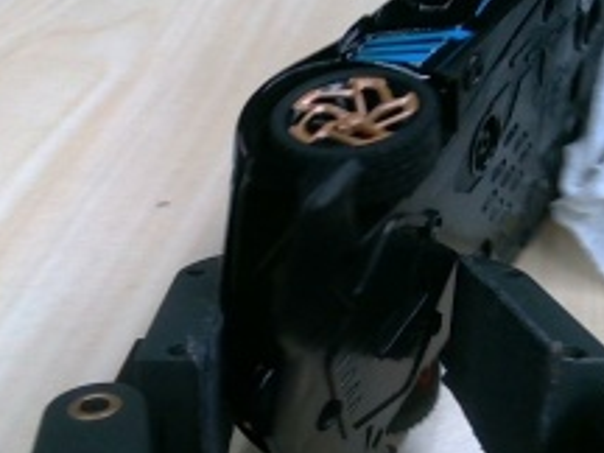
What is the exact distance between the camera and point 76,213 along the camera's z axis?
14.4cm

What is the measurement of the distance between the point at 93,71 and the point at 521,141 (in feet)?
0.41

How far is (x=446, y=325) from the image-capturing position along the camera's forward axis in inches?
3.74

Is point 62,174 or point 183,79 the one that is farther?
point 183,79

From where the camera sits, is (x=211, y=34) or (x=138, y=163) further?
(x=211, y=34)

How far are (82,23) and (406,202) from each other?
151 mm

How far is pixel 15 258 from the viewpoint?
13.4 cm

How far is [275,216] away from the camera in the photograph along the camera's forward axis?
70mm

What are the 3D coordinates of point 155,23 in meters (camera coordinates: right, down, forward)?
(-0.046, -0.063, 0.192)

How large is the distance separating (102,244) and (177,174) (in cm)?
2.8

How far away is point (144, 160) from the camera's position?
0.16m

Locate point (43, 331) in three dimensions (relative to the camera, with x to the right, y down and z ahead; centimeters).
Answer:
(-5.4, 2.2, 12.5)

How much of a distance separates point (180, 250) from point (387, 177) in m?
0.08

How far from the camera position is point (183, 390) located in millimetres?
68

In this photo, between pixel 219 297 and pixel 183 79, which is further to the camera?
pixel 183 79

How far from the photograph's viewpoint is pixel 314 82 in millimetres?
77

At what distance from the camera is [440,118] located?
7.5 cm

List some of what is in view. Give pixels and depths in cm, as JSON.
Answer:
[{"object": "car", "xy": [359, 208], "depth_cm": 6.9}]
